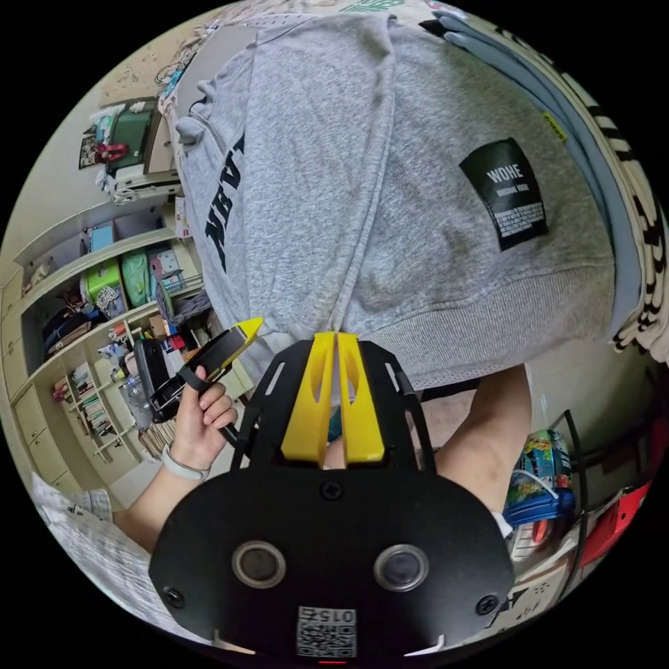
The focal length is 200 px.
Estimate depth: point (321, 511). 0.039 m
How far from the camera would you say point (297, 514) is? 0.038 m
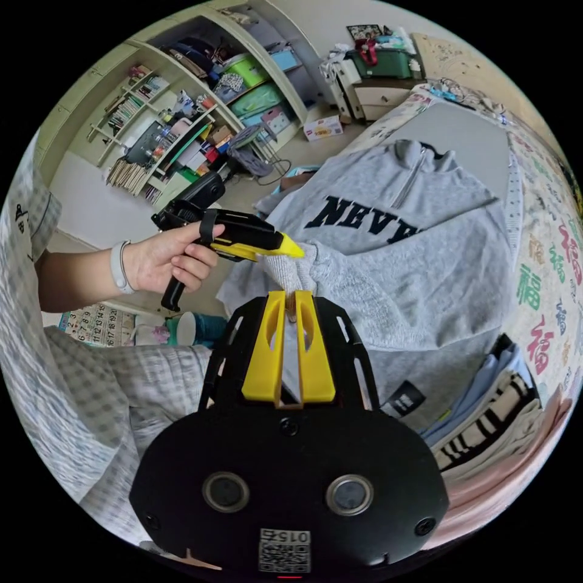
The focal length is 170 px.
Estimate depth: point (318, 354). 0.075 m
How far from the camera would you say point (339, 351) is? 0.076 m
